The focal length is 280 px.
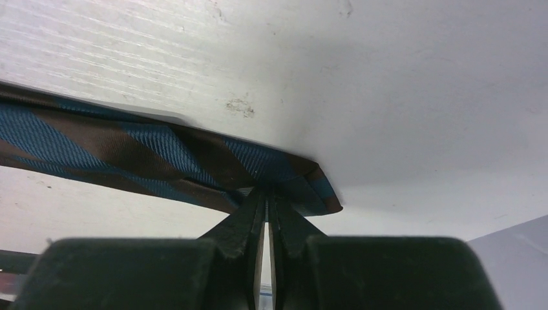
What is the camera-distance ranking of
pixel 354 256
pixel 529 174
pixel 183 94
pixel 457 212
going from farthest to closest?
1. pixel 457 212
2. pixel 529 174
3. pixel 183 94
4. pixel 354 256

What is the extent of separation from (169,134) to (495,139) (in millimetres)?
125

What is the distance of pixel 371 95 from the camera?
92 millimetres

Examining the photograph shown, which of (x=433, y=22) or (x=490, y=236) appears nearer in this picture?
(x=433, y=22)

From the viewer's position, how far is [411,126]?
10.2 cm

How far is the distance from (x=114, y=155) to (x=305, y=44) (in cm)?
9.0

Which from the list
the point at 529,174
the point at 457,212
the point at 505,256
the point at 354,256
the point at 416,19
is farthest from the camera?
the point at 505,256

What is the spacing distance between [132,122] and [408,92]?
101mm

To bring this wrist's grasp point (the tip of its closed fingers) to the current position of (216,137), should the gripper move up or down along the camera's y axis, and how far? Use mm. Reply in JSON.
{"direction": "up", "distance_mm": 25}

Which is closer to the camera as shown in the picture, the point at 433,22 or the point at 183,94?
the point at 433,22

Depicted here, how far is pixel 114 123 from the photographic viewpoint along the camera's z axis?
0.353ft

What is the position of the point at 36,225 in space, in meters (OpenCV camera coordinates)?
(-0.199, 0.060, 0.234)

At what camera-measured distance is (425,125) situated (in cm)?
10.1

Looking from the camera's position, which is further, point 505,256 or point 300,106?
point 505,256

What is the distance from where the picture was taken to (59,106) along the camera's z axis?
0.102 meters

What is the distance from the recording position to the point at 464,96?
0.293ft

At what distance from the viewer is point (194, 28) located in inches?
2.99

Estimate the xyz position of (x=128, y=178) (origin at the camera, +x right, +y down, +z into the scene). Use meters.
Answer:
(-0.071, 0.012, 0.138)

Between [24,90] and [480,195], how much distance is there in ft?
0.672

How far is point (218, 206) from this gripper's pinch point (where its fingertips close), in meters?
0.035

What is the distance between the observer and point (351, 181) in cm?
13.8

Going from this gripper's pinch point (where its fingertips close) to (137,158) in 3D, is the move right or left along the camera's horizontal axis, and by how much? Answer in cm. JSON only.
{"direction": "left", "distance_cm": 5.4}

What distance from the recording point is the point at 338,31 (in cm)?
7.4

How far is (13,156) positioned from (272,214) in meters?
0.122

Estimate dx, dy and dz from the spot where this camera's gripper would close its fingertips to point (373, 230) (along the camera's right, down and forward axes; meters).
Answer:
(0.073, 0.035, 0.044)

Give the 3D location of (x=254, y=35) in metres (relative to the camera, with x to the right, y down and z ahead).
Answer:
(-0.005, -0.033, 0.077)
